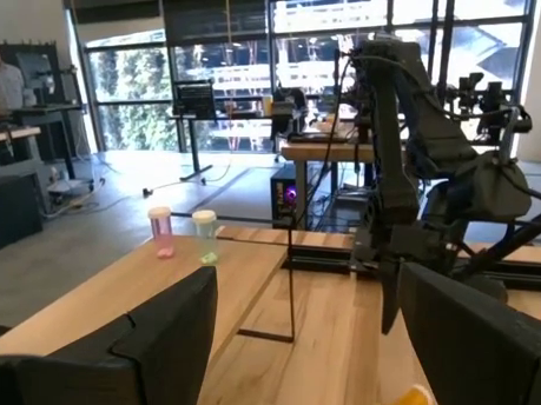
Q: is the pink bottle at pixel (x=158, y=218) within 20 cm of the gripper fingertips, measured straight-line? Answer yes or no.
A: No
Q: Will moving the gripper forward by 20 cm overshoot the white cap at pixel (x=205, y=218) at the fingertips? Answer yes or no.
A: No
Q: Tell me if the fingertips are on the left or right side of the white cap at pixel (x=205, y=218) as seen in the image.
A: Right
